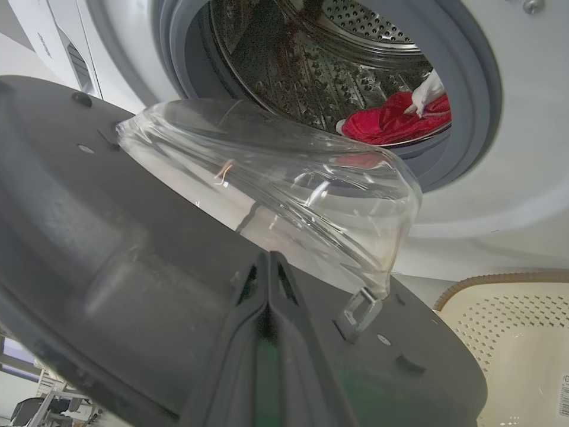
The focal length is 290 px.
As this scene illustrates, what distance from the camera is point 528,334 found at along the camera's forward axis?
1.410 feet

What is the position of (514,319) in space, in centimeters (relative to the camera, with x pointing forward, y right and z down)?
(41.7, 31.5, 14.6)

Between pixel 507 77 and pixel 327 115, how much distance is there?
0.317 metres

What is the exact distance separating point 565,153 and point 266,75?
352mm

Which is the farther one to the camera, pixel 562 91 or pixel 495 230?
pixel 495 230

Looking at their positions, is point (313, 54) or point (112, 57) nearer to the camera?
point (112, 57)

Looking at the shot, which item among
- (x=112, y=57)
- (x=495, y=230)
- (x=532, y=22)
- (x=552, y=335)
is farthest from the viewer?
(x=552, y=335)

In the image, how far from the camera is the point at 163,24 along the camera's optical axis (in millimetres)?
232

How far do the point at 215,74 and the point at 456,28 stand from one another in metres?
0.260

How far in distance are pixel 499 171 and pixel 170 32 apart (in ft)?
0.971

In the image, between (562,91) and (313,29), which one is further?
(313,29)

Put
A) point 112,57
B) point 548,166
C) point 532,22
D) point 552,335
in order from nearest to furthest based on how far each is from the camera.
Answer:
point 532,22, point 548,166, point 112,57, point 552,335

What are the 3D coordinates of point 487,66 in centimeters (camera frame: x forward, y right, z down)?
(16.7, 11.2, -8.2)

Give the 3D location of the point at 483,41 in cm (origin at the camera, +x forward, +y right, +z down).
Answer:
(15.7, 10.4, -9.0)

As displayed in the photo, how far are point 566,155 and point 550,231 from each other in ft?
0.369

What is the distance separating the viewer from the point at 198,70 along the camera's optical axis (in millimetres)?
304

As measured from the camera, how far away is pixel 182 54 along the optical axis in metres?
0.266

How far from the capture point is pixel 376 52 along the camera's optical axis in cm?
48.3

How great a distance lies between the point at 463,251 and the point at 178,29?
1.376 feet

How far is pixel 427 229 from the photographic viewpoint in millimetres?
394

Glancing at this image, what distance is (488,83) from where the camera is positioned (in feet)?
0.576

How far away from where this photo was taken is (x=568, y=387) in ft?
1.299

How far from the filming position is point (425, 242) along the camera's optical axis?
0.431 metres
